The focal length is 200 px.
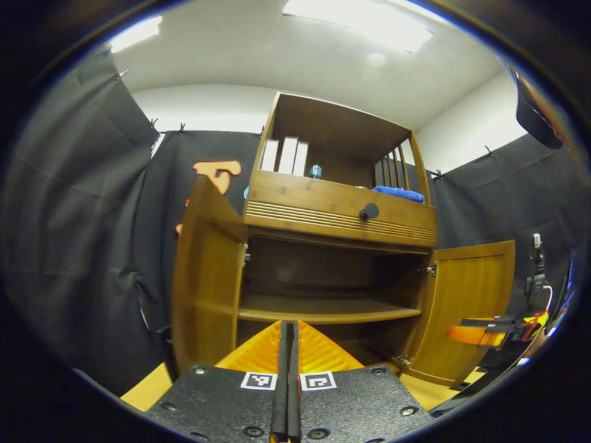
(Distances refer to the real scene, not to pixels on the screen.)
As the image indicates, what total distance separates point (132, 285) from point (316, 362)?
43.19 inches

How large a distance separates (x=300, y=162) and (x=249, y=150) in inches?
23.89

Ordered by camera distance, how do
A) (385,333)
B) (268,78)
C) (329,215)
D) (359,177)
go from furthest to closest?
(268,78) → (359,177) → (385,333) → (329,215)

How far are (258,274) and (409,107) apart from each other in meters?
2.20

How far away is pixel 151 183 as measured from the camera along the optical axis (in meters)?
0.90

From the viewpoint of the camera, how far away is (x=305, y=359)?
0.08 m

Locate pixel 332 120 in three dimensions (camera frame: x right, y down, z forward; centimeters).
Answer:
(15.1, -46.6, 69.3)

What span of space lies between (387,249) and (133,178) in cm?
122.3

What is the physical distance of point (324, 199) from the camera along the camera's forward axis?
463 millimetres

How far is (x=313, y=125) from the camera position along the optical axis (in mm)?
733

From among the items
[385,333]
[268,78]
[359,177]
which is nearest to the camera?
[385,333]

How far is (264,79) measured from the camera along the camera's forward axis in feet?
5.43

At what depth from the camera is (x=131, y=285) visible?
697 millimetres

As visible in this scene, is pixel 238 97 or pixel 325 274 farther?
pixel 238 97

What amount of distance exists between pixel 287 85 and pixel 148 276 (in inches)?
92.52

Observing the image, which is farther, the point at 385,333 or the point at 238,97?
the point at 238,97

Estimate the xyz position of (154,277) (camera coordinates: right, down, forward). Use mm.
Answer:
(-770, 347, 839)

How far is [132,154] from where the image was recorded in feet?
2.44

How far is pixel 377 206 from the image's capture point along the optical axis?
442mm

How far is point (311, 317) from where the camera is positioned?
43.2 cm

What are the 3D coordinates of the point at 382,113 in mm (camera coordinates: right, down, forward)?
(958, -1351, 1712)

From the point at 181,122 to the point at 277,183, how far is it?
114.2 centimetres

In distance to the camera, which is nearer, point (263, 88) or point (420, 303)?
point (420, 303)
